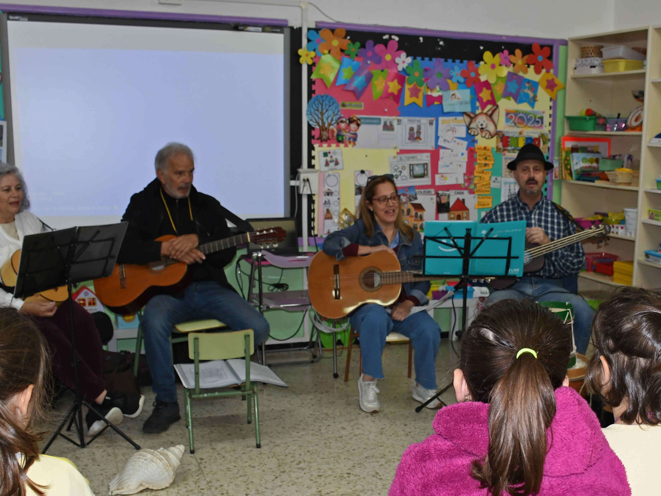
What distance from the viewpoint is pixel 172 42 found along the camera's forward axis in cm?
405

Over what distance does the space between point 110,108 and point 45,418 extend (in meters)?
2.92

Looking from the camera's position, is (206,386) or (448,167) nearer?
(206,386)

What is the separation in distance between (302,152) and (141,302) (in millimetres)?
1418

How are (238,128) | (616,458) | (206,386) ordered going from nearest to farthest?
(616,458) < (206,386) < (238,128)

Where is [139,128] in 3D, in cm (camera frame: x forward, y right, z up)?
(406, -110, 69)

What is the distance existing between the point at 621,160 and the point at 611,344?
3637mm

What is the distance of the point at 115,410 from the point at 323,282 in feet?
3.92

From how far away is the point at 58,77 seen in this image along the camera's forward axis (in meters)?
3.88

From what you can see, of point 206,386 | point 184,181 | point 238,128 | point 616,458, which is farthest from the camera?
point 238,128

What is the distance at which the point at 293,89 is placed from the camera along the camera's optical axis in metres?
4.27

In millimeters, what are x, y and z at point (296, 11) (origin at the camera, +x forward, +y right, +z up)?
(4220, -203, 1437)

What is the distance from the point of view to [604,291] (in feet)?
15.6

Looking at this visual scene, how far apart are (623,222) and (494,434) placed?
3953mm

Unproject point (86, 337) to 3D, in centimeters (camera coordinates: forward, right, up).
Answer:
(333, -116, -42)

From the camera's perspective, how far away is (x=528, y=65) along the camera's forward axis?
4746 millimetres

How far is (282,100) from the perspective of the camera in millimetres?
4278

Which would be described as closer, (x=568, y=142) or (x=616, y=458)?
(x=616, y=458)

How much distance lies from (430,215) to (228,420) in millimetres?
2012

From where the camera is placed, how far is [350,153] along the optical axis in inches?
174

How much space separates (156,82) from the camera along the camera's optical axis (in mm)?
4047

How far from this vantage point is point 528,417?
3.52 ft

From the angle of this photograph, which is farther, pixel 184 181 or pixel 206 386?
pixel 184 181
